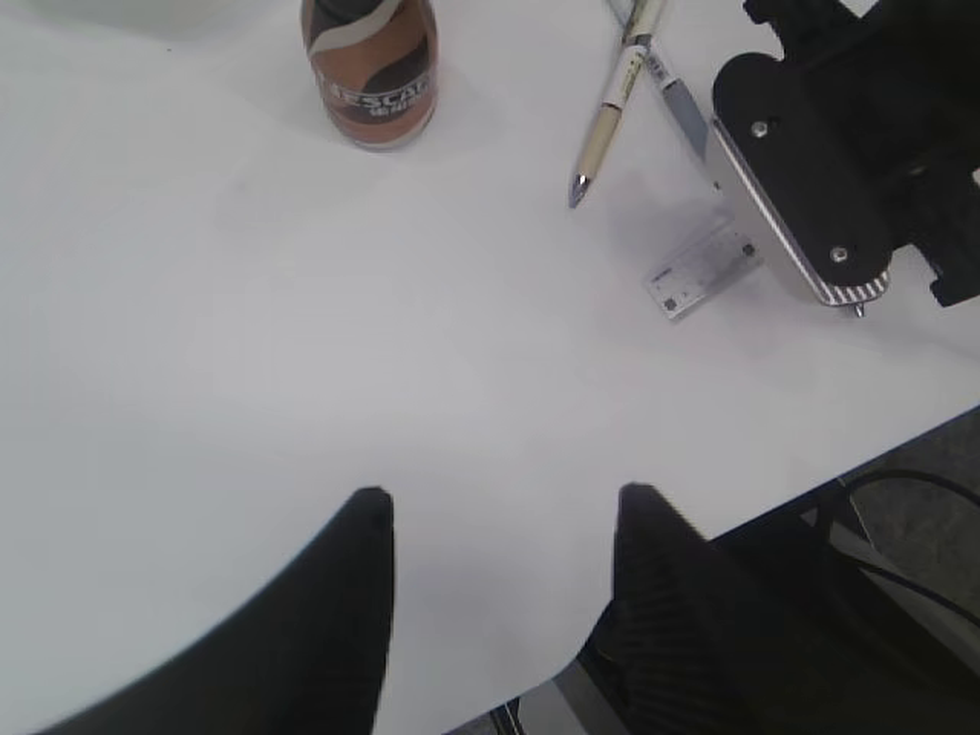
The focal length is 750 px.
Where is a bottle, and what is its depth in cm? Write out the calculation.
Location: (369, 69)
Edges: (314, 75), (437, 75)
Span in the image = 437 − 314 = 123 px
Actual span ≈ 5.4 cm
Depth = focal length × actual span / span in the image = 750 × 5.4 / 123 = 32.9 cm
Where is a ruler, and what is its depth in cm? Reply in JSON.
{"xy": [705, 268], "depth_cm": 40.0}
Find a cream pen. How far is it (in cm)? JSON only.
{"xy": [613, 107], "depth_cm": 39.2}
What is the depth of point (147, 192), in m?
0.384
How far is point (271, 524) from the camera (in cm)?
37.0
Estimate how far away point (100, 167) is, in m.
0.384
